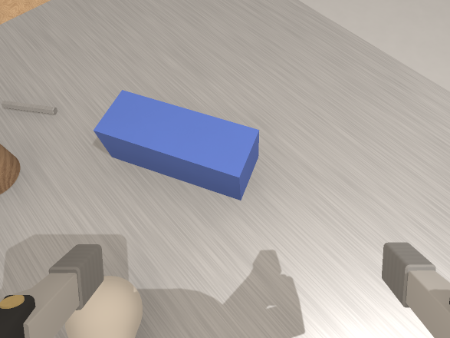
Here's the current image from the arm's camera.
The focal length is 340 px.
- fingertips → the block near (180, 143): 11 cm
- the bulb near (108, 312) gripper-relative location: left: 6 cm / down: 4 cm / forward: 4 cm
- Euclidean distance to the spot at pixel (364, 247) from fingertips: 12 cm
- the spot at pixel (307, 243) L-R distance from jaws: right: 4 cm
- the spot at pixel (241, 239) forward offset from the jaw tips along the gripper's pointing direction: 9 cm
